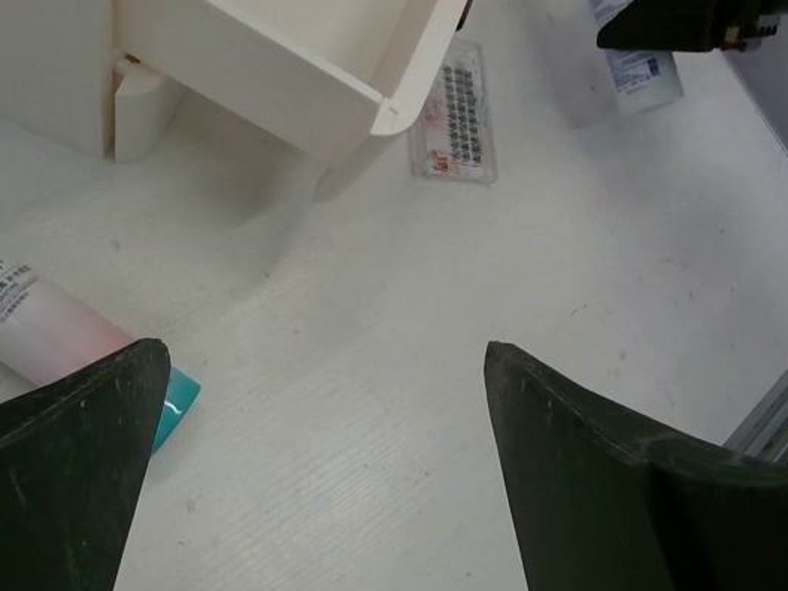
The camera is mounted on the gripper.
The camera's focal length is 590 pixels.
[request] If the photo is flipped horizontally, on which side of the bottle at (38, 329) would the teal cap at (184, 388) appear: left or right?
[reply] left
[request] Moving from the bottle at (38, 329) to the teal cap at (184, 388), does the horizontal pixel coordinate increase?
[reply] yes
